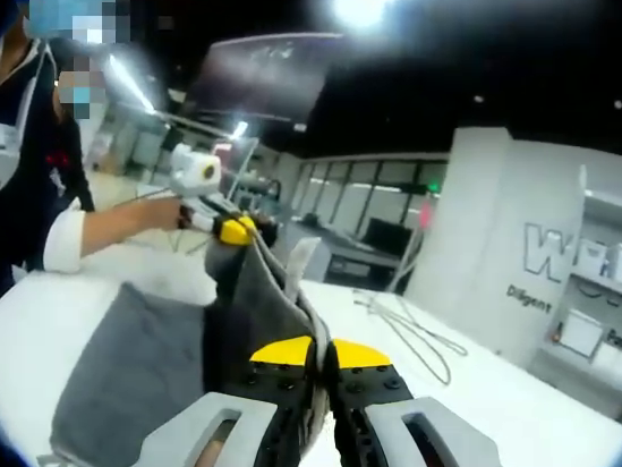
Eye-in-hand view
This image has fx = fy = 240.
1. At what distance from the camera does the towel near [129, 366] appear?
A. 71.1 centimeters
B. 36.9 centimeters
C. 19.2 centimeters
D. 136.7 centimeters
C
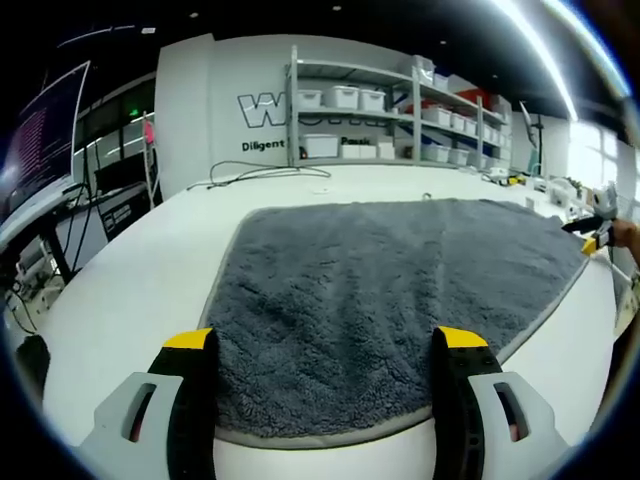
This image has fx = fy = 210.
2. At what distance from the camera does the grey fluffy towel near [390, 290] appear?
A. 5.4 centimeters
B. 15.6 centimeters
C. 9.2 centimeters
B
